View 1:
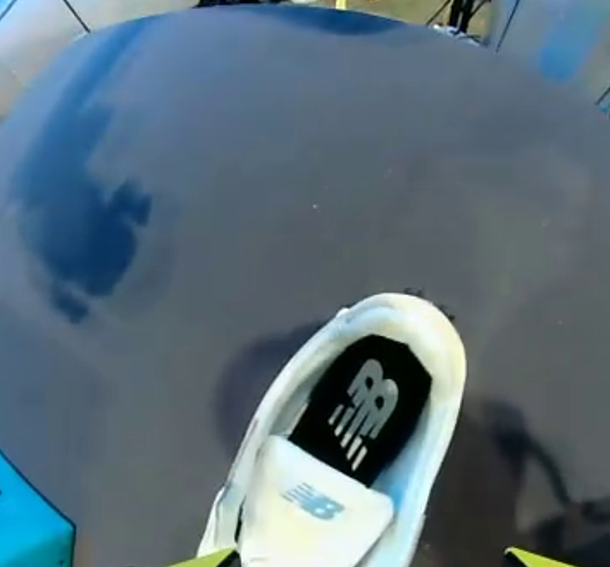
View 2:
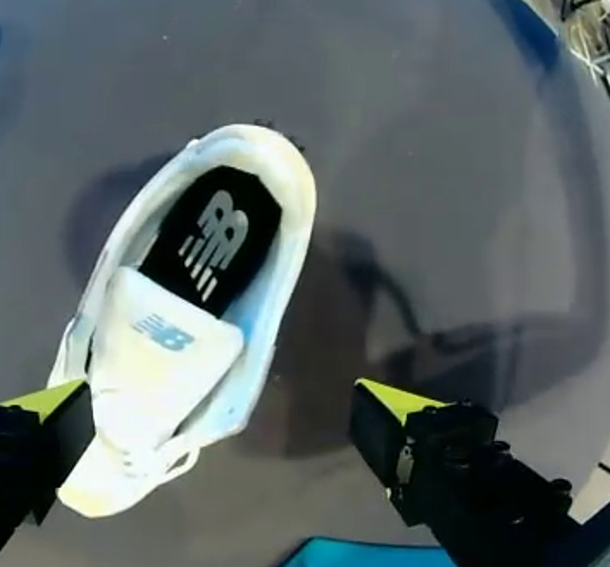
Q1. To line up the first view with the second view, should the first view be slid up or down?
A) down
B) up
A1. B) up

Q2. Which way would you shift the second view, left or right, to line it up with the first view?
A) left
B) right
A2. B) right

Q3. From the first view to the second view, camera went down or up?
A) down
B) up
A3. A) down

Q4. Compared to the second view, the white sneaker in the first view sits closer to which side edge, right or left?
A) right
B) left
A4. A) right

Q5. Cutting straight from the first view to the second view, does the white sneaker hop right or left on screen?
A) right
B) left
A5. B) left

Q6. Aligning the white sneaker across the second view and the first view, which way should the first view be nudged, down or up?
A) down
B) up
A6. B) up

